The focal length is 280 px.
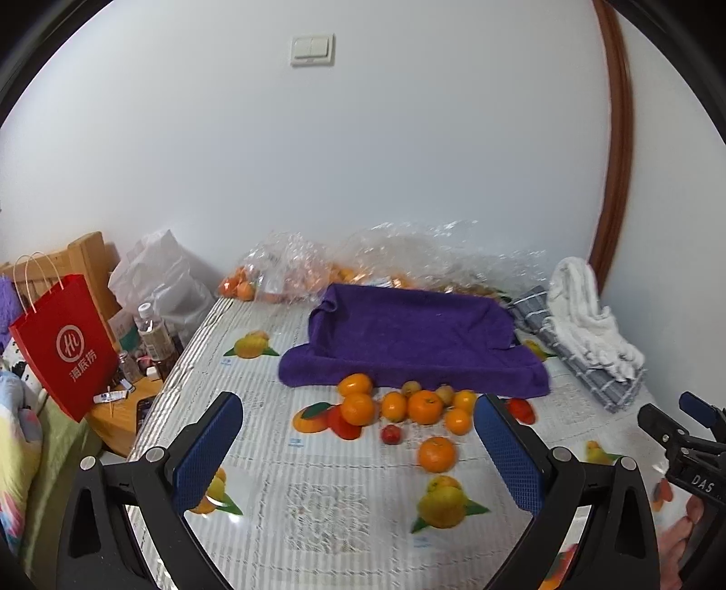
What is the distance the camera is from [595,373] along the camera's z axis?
34.5 cm

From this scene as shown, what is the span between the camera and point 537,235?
578 millimetres

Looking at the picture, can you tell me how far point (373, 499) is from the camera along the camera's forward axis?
23.1 cm

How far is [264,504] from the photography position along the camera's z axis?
214 mm

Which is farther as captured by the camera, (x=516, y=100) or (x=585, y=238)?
(x=585, y=238)

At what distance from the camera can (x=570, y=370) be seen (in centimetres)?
39.1

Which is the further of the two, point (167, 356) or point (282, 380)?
point (167, 356)

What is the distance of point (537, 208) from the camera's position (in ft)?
1.779

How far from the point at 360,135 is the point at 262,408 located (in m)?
0.516

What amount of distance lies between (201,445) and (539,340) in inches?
22.29

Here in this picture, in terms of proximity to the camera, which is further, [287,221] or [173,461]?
[287,221]

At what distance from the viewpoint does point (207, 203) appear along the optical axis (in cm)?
54.2

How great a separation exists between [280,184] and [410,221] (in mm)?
289

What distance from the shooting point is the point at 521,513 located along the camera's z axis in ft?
0.666

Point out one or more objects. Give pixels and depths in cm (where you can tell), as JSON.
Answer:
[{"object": "small red fruit", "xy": [391, 434], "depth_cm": 28.4}, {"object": "red paper bag", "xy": [63, 344]}, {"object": "purple towel", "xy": [408, 336], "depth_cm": 45.2}]

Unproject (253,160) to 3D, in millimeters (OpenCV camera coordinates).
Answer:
(-224, -329, 497)

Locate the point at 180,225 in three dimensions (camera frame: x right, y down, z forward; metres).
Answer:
(-0.444, -0.223, 0.566)

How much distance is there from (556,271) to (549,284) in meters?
0.037
